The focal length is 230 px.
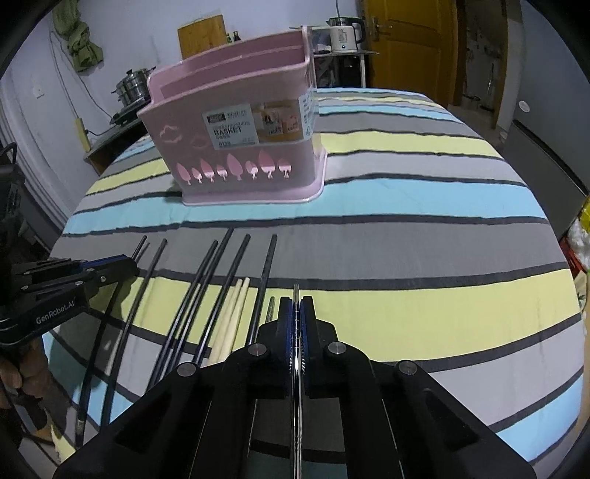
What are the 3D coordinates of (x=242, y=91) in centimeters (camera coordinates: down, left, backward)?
(-9.9, 3.2, -11.7)

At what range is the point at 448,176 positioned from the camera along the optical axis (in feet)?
0.567

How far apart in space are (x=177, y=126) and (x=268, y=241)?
0.387ft

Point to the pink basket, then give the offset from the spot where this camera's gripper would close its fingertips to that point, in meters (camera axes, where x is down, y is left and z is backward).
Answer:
(236, 140), offset (-0.115, 0.043, -0.022)

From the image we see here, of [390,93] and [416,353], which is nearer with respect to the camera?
[416,353]

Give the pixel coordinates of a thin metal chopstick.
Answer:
(295, 293)

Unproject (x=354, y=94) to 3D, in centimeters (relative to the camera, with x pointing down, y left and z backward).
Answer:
(-31.7, -12.6, -38.0)

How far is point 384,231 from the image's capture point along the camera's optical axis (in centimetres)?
15.3

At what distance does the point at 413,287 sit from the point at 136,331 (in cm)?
20.0

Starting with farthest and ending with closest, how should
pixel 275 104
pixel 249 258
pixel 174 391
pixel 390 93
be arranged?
pixel 390 93
pixel 249 258
pixel 275 104
pixel 174 391

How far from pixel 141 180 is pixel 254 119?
0.798 feet

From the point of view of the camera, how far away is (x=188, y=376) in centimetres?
6.1

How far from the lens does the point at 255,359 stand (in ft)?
0.240

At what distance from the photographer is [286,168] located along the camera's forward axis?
168 millimetres

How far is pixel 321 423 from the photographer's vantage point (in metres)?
0.089

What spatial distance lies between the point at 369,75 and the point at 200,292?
5.238 ft

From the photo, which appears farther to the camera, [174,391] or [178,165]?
[178,165]

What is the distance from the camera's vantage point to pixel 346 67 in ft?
3.903

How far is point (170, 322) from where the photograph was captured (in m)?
0.138
